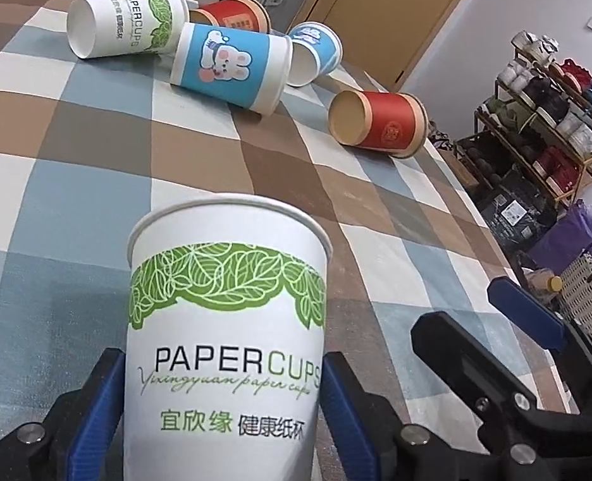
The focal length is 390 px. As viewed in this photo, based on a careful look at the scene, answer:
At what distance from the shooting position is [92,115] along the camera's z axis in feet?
0.771

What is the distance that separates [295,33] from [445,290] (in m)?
0.352

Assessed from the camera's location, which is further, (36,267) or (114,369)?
(36,267)

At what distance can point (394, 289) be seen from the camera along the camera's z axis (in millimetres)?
282

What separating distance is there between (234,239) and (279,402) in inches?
1.80

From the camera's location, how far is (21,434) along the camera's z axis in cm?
6.1

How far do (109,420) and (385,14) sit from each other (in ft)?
9.203

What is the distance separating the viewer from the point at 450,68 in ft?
8.490

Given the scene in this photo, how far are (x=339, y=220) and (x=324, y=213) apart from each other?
1.4 centimetres

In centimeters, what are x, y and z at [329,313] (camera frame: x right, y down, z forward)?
(2.1, 4.3, 22.9)

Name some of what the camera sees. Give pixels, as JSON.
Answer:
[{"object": "shoe rack", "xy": [556, 113]}]

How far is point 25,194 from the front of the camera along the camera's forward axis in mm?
166

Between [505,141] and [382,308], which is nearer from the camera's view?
[382,308]

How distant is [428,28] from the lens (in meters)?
2.458

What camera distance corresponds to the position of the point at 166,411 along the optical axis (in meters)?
0.089

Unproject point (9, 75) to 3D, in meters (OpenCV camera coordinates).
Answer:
(-0.212, -0.133, 0.219)

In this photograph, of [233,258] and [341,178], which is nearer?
[233,258]

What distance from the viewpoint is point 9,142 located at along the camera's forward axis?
0.595ft
